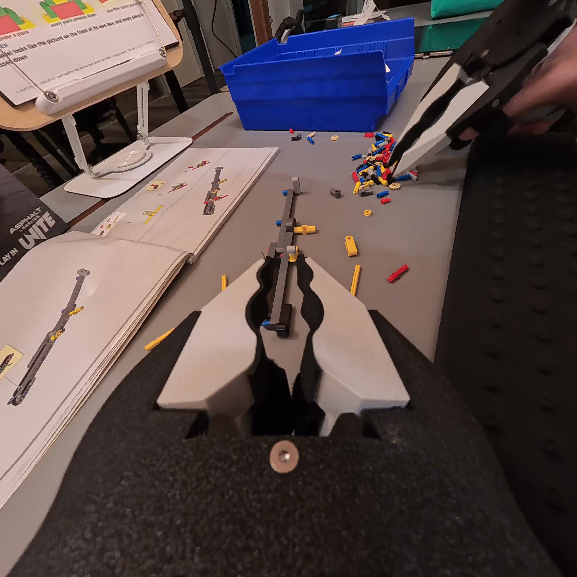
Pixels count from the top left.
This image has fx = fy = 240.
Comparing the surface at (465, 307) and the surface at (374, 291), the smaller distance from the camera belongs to the surface at (465, 307).
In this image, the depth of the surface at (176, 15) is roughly 174.1 cm.
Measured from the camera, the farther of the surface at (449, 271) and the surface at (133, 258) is the surface at (133, 258).
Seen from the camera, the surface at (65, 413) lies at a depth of 18.6 cm.
